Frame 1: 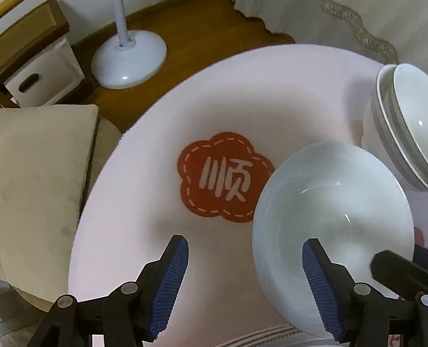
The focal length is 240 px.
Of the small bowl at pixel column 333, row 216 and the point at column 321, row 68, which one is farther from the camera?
the point at column 321, row 68
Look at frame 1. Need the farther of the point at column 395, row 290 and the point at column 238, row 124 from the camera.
the point at column 238, row 124
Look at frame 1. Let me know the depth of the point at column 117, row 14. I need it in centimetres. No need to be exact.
~75 cm
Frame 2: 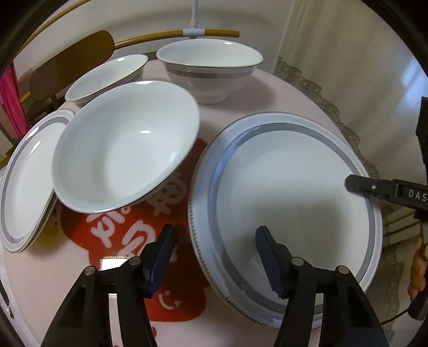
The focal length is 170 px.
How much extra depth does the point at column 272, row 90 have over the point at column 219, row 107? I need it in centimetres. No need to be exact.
~4 cm
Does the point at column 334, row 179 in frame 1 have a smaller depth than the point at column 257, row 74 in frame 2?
yes
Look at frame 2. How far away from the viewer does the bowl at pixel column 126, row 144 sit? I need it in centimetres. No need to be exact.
~15 cm
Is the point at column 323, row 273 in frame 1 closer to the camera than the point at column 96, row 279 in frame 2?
no
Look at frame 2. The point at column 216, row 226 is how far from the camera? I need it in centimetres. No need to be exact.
~12 cm
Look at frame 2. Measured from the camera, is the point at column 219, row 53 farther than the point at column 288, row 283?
yes
